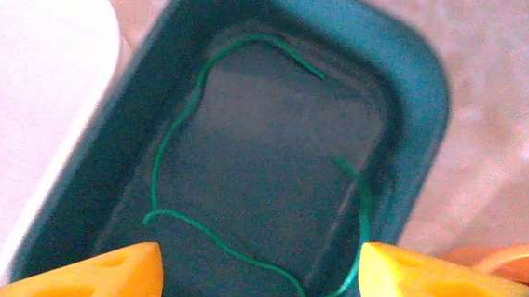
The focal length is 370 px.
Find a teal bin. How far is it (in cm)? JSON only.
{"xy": [250, 168], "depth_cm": 24.9}
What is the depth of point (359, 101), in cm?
25.4
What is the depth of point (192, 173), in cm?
24.9
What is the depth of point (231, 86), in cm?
25.8
